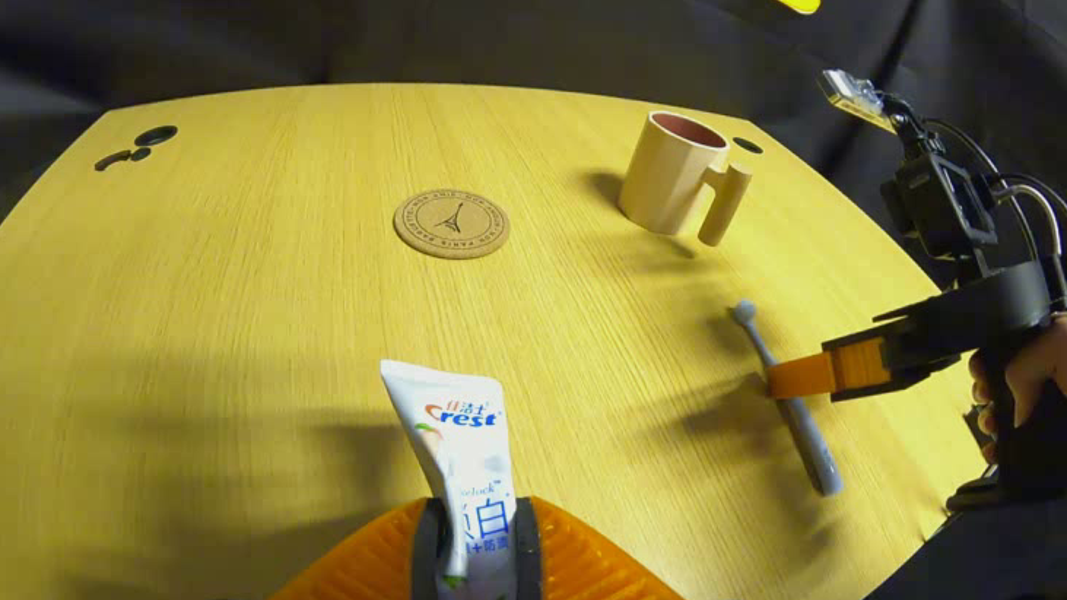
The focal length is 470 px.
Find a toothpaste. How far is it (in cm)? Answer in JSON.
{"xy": [448, 403], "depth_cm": 14.2}
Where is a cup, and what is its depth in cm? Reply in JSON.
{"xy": [682, 152], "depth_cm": 33.3}
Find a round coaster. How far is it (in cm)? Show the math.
Location: (448, 221)
Edges: (394, 224), (507, 224)
Span in pixels = 507 - 394 = 113 px
Physical span ≈ 8.9 cm
Distance = focal length · physical span / span in pixels = 470 · 8.9 / 113 = 37.0 cm
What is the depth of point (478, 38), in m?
0.49
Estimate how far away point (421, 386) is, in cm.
14.3
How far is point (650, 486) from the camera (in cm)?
23.2
